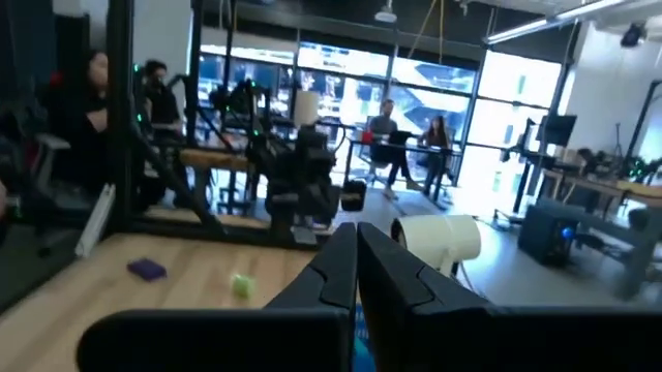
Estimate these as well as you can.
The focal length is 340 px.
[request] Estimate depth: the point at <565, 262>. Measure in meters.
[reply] approx. 3.06 metres
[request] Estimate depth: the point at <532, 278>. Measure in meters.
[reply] approx. 2.73 metres
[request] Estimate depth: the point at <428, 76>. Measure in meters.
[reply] approx. 4.35 metres
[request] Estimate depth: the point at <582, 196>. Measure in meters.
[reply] approx. 3.22 metres
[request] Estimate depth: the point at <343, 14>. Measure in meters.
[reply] approx. 4.13 metres
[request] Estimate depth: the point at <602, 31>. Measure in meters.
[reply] approx. 3.89 metres
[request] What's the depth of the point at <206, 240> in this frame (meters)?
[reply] approx. 0.77 metres
